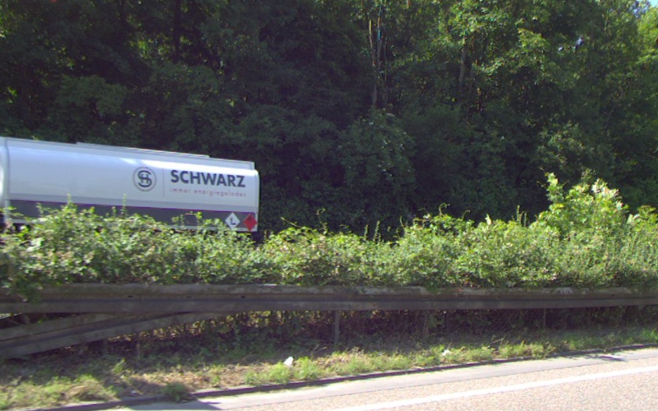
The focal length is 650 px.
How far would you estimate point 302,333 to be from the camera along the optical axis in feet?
26.7

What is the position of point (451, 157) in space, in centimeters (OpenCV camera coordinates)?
(629, -234, 3461)

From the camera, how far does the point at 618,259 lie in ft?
36.2

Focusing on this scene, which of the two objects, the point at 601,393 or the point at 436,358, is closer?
the point at 601,393

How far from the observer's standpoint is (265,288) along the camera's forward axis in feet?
25.3

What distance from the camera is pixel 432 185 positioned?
30918mm

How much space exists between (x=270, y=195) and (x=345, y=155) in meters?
11.7

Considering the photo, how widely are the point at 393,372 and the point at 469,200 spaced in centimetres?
2712

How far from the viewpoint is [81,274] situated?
6510 mm

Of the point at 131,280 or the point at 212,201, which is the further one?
the point at 212,201

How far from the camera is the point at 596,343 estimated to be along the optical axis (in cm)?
965

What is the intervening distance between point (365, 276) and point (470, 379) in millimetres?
1964

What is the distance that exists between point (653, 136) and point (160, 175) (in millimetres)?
46619

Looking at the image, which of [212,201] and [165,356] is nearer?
[165,356]

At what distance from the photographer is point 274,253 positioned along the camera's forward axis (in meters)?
8.14

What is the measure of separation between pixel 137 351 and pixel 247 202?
360 inches

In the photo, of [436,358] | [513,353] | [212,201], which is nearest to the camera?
[436,358]

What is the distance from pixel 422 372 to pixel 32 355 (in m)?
4.25

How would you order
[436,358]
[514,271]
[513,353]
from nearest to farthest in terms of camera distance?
[436,358] < [513,353] < [514,271]

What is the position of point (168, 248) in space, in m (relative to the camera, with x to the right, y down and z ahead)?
(-1.83, 0.47, 7.28)

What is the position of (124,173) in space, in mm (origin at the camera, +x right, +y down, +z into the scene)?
(-4459, -680, 13918)

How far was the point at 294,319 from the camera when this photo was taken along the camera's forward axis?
8.00 meters

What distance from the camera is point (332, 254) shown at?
8.22 meters
